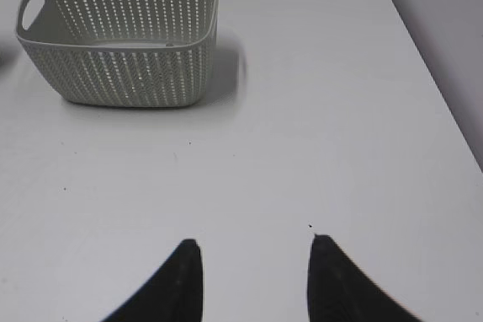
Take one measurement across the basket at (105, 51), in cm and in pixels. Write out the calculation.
True size ≈ 18.7 cm
Edge pixels: (26, 52), (212, 52)
Apparent size = 212 - 26 = 186 px
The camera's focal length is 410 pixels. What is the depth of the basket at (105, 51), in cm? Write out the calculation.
Distance = focal length * true size / apparent size = 410 * 18.7 / 186 = 41.2 cm
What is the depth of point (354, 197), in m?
0.407
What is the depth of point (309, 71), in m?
0.529
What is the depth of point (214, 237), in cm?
37.9
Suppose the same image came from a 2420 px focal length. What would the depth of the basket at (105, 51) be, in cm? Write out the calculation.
Distance = focal length * true size / apparent size = 2420 * 18.7 / 186 = 243.3 cm
